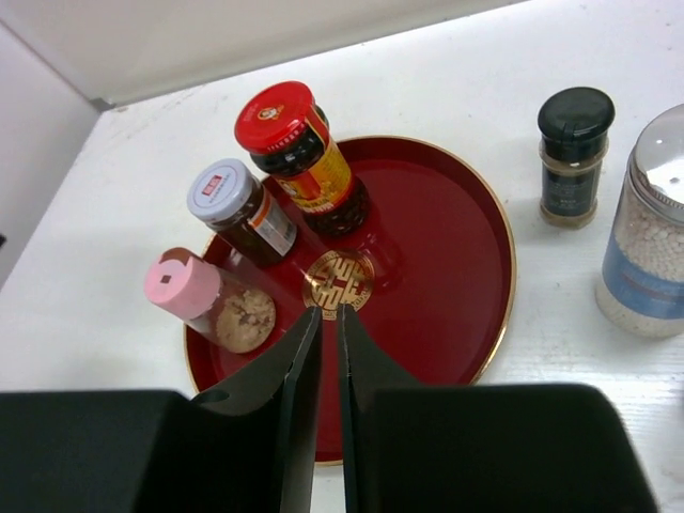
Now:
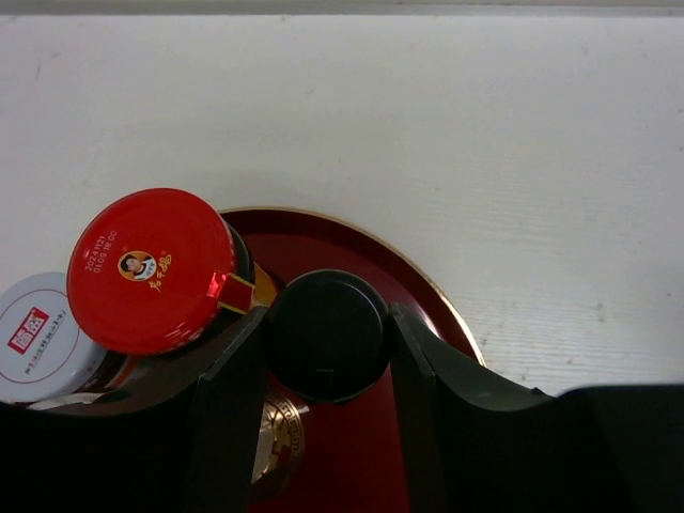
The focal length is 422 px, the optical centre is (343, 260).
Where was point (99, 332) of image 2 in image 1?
[248, 142]
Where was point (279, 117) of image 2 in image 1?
[360, 98]
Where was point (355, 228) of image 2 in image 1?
[406, 138]
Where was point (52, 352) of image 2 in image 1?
[223, 191]
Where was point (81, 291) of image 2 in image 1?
[241, 129]
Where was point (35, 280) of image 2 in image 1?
[216, 163]
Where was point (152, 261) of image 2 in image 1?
[274, 109]
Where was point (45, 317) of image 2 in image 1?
[220, 178]
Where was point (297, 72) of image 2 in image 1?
[372, 71]
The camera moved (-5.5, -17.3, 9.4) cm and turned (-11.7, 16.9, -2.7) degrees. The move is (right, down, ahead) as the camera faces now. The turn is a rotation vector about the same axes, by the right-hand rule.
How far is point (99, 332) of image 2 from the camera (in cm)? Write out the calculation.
Match in image 1: (248, 142)
Lens distortion: small
With the camera's turn undone = (248, 142) rotated by (11.7, -16.9, 2.7) degrees = (96, 10)
Shift in y = 10 - 332 = -322 px
Pixels from centre = 10 - 260 = -250 px
Depth = (focal length × move down - pixels from centre × move ahead) / shift = (422 × (-17.3) - (-250) × 9.4) / (-322) = (-7300.6 - (-2350)) / (-322) = -4950.6 / (-322) = 15.4 cm
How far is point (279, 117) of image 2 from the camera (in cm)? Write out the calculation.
Match in image 1: (360, 98)
Lens distortion: small
With the camera's turn undone = (360, 98) rotated by (11.7, -16.9, 2.7) degrees = (239, -21)
Shift in y = -21 - 117 = -138 px
Pixels from centre = -21 - 260 = -281 px
Depth = (focal length × move down - pixels from centre × move ahead) / shift = (422 × (-17.3) - (-281) × 9.4) / (-138) = (-7300.6 - (-2641.4)) / (-138) = -4659.2 / (-138) = 33.8 cm
